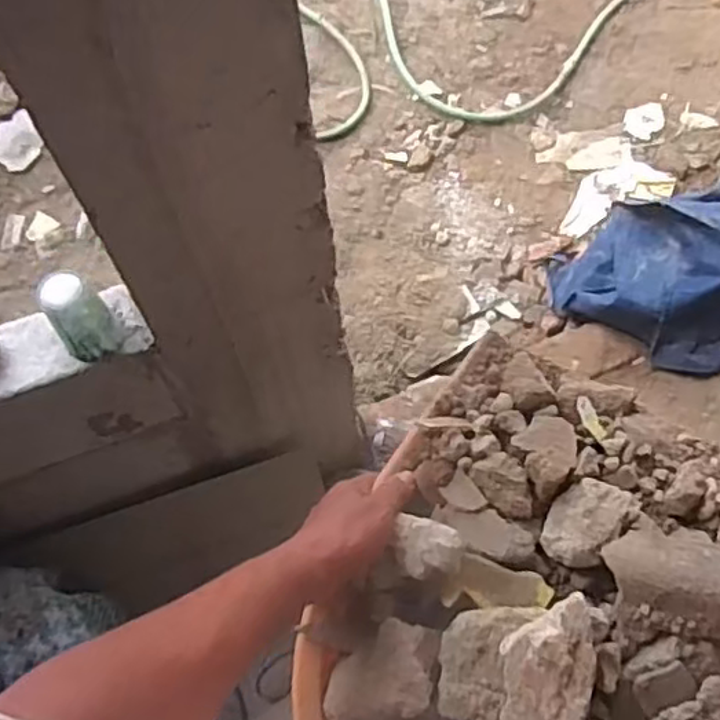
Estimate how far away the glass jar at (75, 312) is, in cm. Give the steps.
Opposite edges: (52, 274), (106, 357)
Physical size ~ 10.8 cm
Apparent size = sqrt((106 - 52)**2 + (357 - 274)**2) = 99 px
Focal length ~ 800 px
Distance from the camera = focal length * physical size / apparent size = 800 * 10.8 / 99 = 87.3 cm
